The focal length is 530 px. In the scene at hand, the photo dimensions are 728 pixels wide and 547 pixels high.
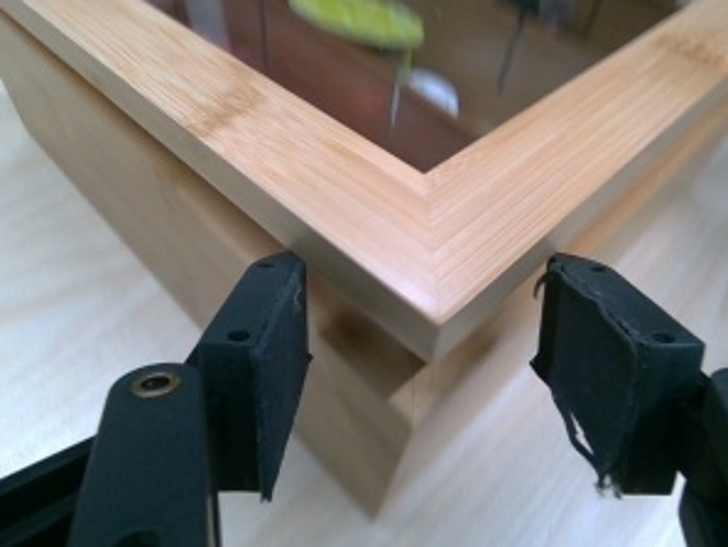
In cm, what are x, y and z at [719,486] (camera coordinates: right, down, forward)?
(4.3, 2.6, 6.2)

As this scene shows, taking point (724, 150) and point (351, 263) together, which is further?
point (724, 150)

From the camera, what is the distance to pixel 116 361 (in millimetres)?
182

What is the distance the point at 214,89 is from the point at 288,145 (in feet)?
0.076

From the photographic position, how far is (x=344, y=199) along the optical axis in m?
0.088

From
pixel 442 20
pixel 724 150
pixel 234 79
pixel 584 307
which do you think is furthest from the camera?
pixel 724 150

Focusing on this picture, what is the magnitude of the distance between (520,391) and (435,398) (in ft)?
0.351

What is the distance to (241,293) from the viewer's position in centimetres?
8.2

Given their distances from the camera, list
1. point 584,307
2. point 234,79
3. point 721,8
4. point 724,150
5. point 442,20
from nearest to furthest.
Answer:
point 584,307
point 234,79
point 721,8
point 442,20
point 724,150

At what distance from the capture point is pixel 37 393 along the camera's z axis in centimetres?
17.3

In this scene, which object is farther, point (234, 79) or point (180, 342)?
point (180, 342)

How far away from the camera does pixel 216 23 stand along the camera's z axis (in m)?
0.225

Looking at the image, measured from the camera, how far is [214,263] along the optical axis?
131mm

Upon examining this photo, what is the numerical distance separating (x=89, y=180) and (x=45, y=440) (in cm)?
9.3

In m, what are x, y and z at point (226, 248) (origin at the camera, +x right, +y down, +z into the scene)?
(-0.029, -0.005, 0.113)

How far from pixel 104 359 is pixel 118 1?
11.2cm

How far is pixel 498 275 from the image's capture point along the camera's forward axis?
0.263ft

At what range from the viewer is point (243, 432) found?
7.3 cm

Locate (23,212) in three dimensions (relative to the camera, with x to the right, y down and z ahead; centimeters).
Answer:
(-13.8, -2.5, 21.8)

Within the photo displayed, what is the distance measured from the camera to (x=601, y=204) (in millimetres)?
101

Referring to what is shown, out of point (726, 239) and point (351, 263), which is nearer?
point (351, 263)

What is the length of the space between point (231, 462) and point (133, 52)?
91mm

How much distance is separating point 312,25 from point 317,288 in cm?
12.5
